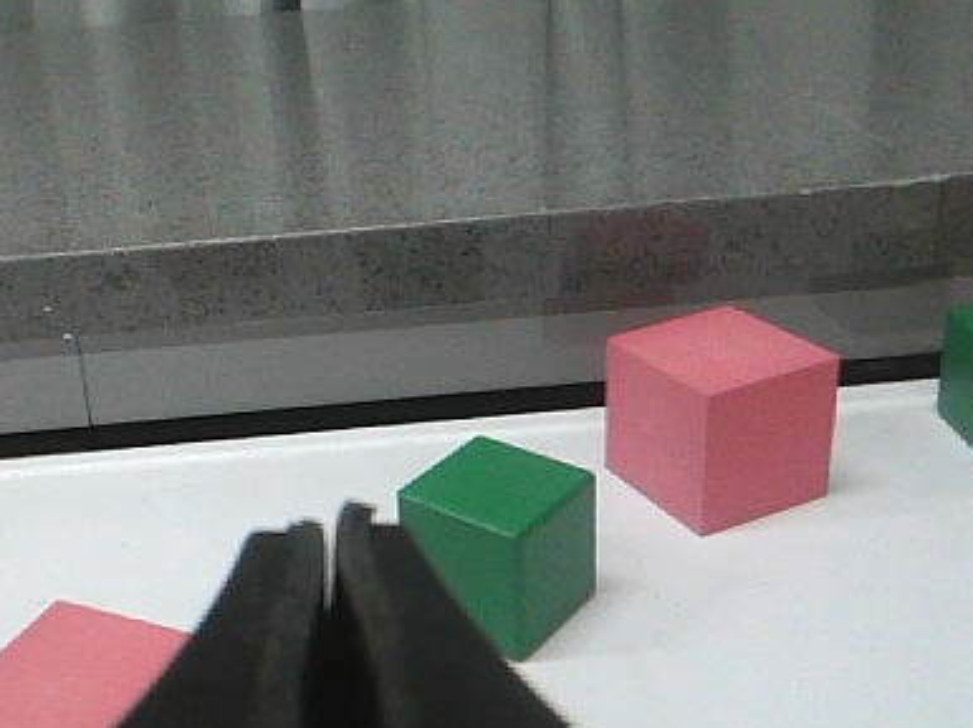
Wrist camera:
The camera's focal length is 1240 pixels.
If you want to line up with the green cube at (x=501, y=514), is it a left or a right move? Right.
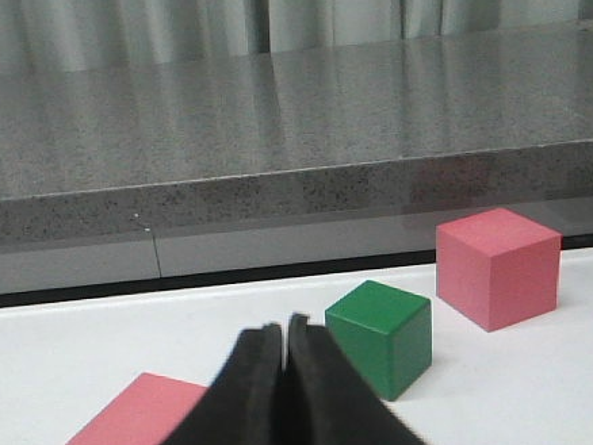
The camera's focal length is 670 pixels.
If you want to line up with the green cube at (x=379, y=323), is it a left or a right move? Right.
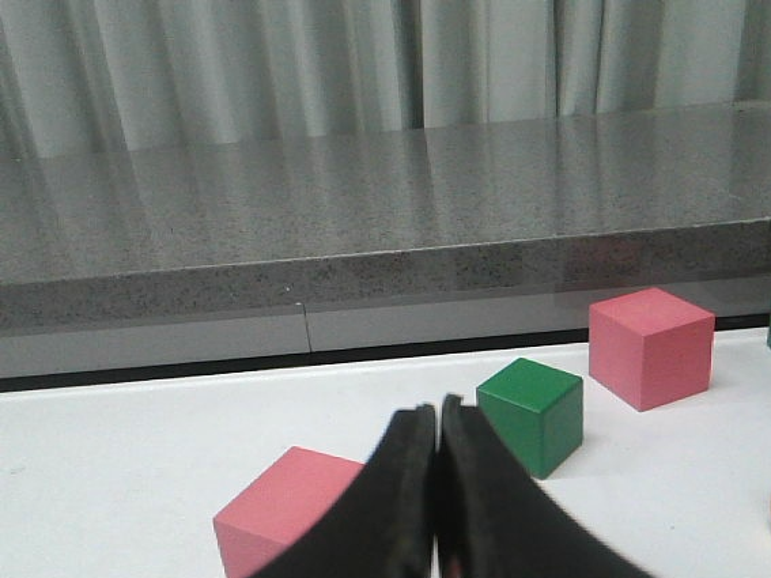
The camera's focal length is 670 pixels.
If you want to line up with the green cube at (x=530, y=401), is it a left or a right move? Right.
